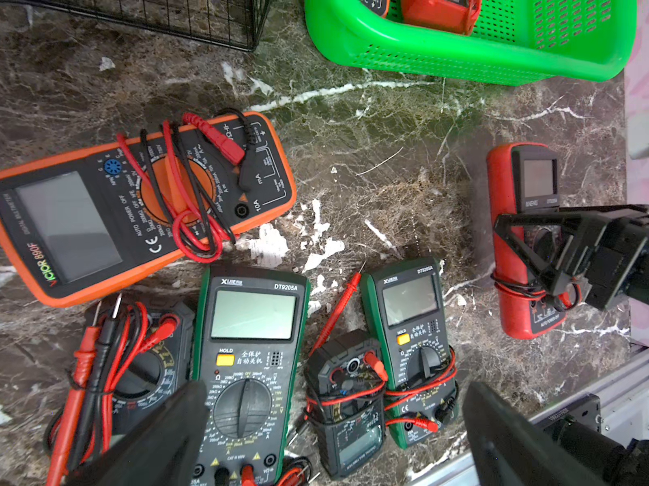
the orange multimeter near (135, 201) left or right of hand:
Left
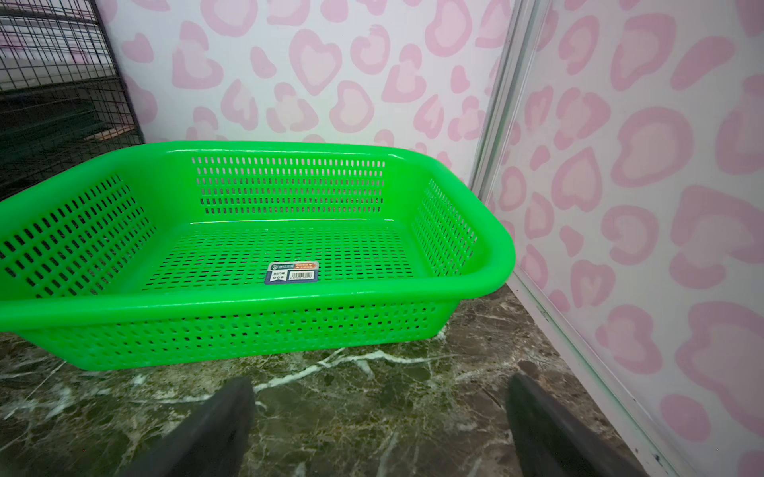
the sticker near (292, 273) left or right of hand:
Left
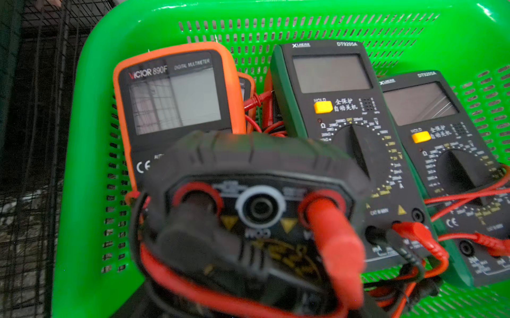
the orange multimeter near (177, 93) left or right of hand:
Left
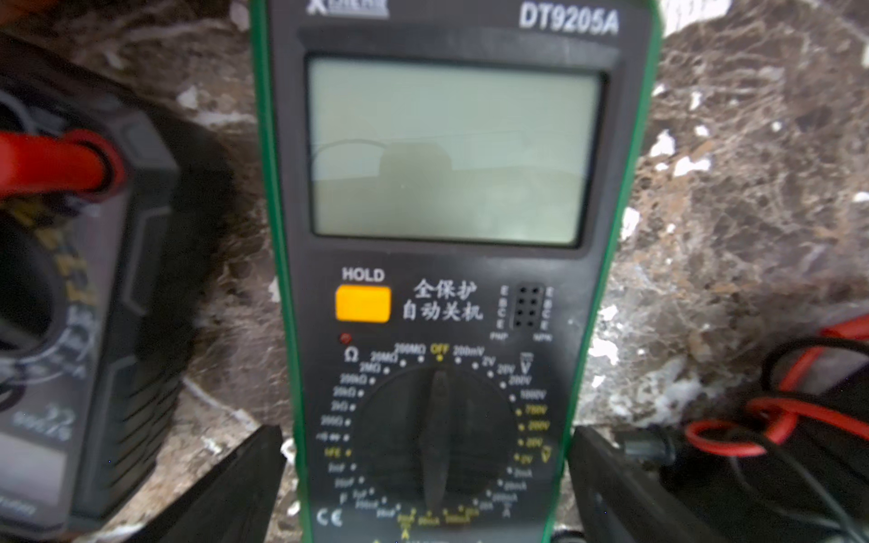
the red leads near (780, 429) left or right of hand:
Right
